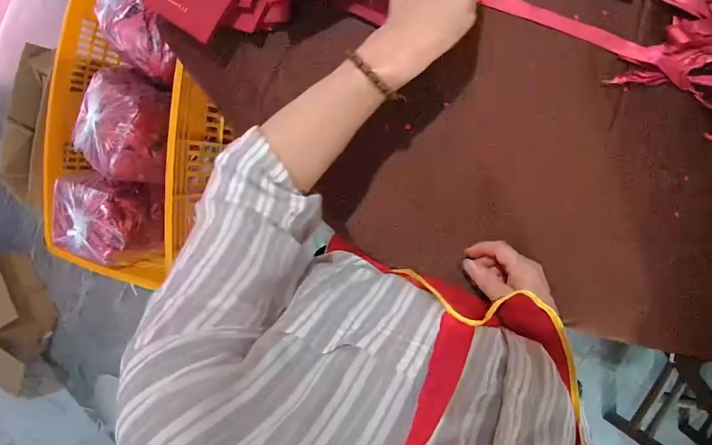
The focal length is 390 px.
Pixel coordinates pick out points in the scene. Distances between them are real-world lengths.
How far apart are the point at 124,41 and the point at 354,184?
53.0cm

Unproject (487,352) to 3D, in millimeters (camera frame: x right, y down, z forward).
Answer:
(85, 89, 241)

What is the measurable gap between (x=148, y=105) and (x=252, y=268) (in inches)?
23.45

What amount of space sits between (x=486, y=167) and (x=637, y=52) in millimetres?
229

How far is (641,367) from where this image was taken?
861 millimetres

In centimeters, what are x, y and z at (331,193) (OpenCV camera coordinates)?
(-2.8, -3.3, 44.7)

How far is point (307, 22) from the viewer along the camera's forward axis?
1.322ft

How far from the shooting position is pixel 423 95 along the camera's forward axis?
15.55 inches

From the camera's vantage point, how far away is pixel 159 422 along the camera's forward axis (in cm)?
15.0

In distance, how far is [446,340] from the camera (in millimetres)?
229

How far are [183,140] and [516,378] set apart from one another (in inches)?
25.20

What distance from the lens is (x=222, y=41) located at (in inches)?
16.84

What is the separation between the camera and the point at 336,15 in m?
0.40

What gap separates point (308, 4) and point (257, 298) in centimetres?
32.7

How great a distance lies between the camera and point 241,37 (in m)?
0.42

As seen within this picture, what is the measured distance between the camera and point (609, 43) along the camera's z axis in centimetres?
33.3

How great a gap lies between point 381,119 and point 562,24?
23.4 cm

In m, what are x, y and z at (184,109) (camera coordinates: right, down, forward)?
(-0.315, -0.193, 0.640)
